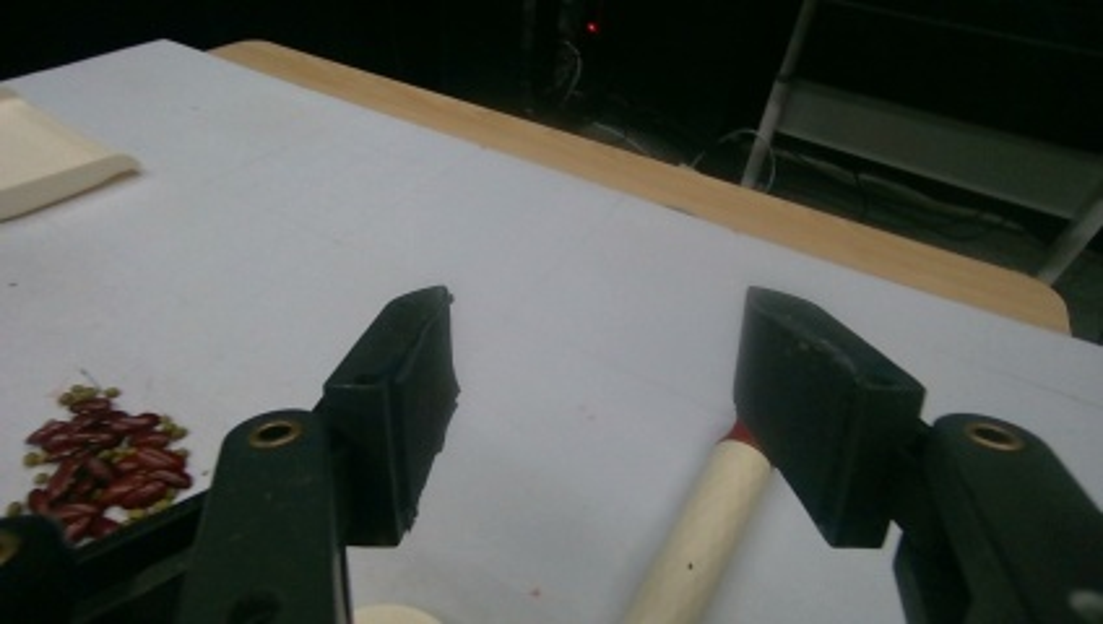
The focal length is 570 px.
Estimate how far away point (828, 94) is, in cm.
143.0
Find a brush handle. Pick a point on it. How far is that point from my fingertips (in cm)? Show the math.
Where the fingertips would meet: pixel (595, 344), depth ≈ 11.2 cm
Brush handle: pixel (672, 599), depth ≈ 19.5 cm
Forward = object depth - fingertip depth = 19.5 - 11.2 = 8.3 cm
Right of the fingertips ≈ 3.3 cm
Down from the fingertips ≈ 9.3 cm
Total distance = √(forward² + right² + down²) = √(8.3² + 3.3² + 9.3²) = 12.9 cm
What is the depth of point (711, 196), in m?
0.434
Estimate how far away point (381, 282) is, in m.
0.309
